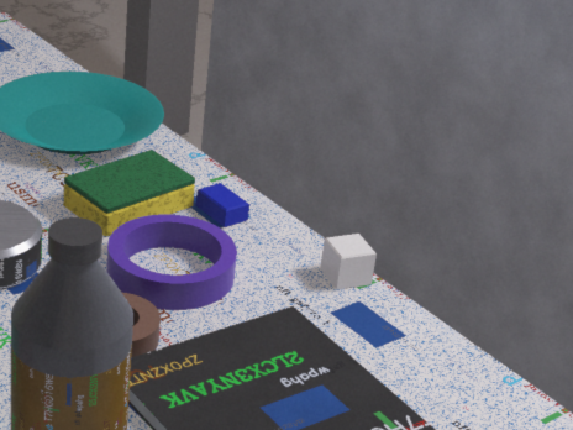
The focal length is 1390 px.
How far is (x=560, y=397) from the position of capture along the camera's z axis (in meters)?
1.397

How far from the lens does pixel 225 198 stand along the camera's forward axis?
3.760ft

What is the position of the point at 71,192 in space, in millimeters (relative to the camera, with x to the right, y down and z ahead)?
(-176, -19, 1125)

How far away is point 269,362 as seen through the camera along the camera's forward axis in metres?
0.965

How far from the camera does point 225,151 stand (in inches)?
68.53

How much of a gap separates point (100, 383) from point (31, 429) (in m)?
0.053

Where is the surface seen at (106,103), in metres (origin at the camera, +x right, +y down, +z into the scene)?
(-0.169, -0.105, 1.299)

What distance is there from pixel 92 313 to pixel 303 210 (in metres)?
0.893

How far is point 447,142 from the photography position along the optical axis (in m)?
1.428

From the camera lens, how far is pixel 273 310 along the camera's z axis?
3.426 feet

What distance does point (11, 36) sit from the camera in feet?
4.673

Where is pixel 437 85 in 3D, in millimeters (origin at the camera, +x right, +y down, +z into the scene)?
(154, -131, 1418)

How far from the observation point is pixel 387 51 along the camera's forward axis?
4.802 ft

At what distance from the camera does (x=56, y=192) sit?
116.1cm
